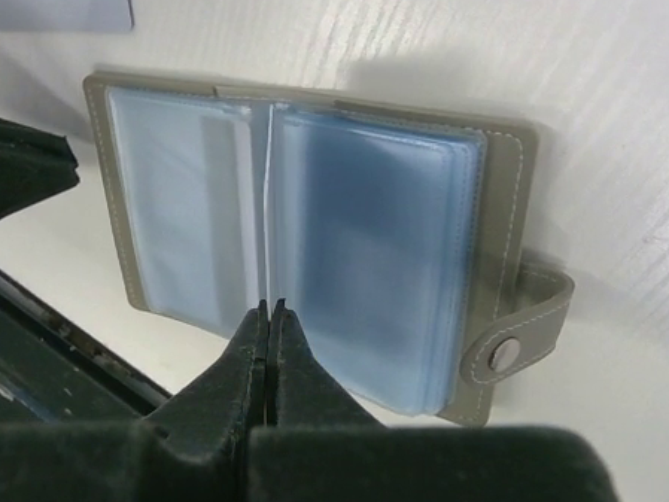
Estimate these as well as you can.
dist the open card holder at <505, 201> to the surface at <273, 9> = 0.09 m
the open card holder at <505, 201> depth (from camera) = 0.16 m
the surface at <467, 262> vs the surface at <73, 391> nearer camera = the surface at <467, 262>
the surface at <416, 274> or the surface at <78, 298> farther away = the surface at <78, 298>
the surface at <417, 413> depth estimate = 0.20 m
viewer distance to the surface at <633, 221> = 0.16 m
